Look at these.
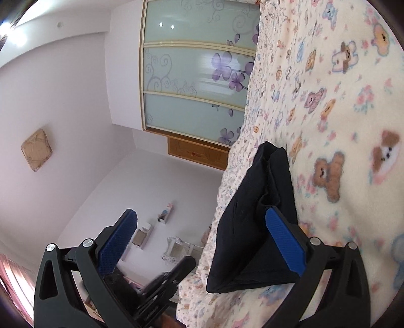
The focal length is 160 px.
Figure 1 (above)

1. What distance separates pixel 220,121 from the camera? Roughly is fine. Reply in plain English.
In camera coordinates, pixel 220,121 has a depth of 2.4 m.
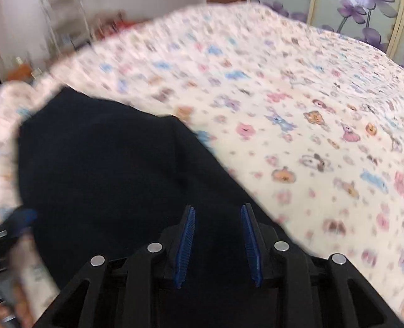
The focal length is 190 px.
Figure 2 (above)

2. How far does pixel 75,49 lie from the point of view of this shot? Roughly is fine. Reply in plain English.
The estimated depth of pixel 75,49 from the camera is 1.3 m.
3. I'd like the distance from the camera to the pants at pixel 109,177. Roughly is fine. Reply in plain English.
By my estimate, the pants at pixel 109,177 are 0.2 m from the camera.
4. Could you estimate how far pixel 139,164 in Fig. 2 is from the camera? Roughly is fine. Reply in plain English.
The estimated depth of pixel 139,164 in Fig. 2 from the camera is 0.2 m.
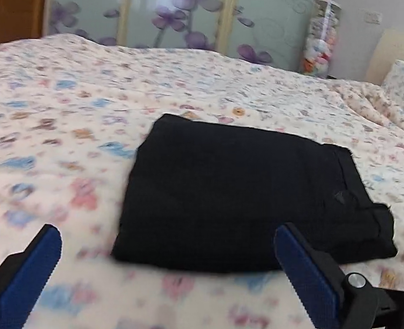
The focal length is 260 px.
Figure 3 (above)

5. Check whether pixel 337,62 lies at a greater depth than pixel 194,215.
Yes
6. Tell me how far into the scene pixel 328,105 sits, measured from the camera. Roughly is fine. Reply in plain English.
Relative to the camera, pixel 328,105 sits at a depth of 0.9 m.
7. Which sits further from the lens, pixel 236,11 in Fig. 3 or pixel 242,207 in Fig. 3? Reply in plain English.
Comparing pixel 242,207 in Fig. 3 with pixel 236,11 in Fig. 3, the object at greater depth is pixel 236,11 in Fig. 3.
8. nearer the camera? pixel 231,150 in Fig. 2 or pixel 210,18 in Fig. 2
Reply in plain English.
In the comparison between pixel 231,150 in Fig. 2 and pixel 210,18 in Fig. 2, the closer to the camera is pixel 231,150 in Fig. 2.
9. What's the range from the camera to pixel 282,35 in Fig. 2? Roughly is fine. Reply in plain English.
Pixel 282,35 in Fig. 2 appears at a camera distance of 0.5 m.
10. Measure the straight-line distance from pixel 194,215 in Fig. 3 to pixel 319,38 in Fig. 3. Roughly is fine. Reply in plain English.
As the crow flies, pixel 194,215 in Fig. 3 to pixel 319,38 in Fig. 3 is 2.1 m.
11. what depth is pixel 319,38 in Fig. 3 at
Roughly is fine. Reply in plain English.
Measured from the camera, pixel 319,38 in Fig. 3 is 1.8 m away.
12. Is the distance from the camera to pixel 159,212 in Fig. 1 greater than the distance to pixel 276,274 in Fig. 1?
Yes
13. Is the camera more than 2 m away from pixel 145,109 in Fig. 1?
Yes
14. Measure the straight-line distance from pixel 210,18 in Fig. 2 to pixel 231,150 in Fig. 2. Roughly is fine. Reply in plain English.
From pixel 210,18 in Fig. 2 to pixel 231,150 in Fig. 2 it is 0.6 m.
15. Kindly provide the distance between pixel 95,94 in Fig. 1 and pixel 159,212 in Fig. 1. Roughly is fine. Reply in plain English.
Between pixel 95,94 in Fig. 1 and pixel 159,212 in Fig. 1, the distance is 2.6 m.
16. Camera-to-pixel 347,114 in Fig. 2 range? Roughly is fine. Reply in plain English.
By my estimate, pixel 347,114 in Fig. 2 is 0.3 m from the camera.
